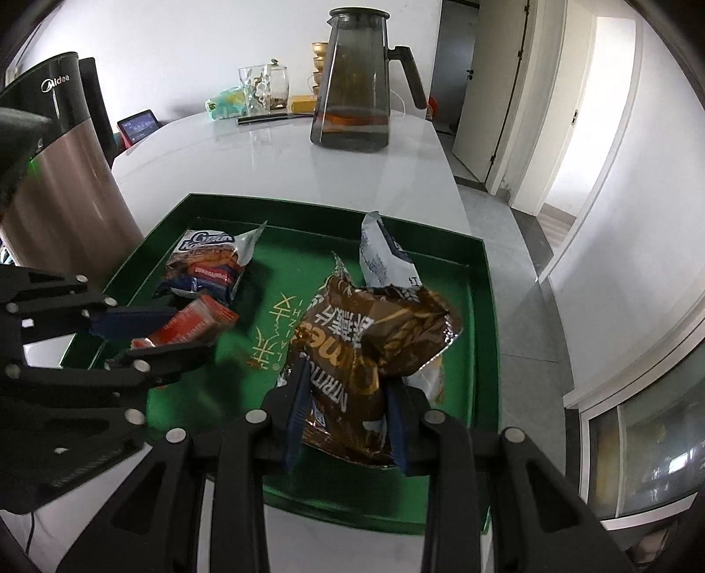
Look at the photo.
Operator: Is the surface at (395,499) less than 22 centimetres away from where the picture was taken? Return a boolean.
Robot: True
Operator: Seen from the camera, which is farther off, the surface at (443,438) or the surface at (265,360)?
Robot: The surface at (265,360).
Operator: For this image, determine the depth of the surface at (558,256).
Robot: Its depth is about 111.1 centimetres.
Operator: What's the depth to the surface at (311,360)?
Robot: That's 10.3 centimetres.
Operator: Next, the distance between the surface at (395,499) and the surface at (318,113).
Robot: Looks like 47.5 centimetres.
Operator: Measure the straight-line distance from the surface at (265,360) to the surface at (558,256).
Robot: Close to 154.5 centimetres.
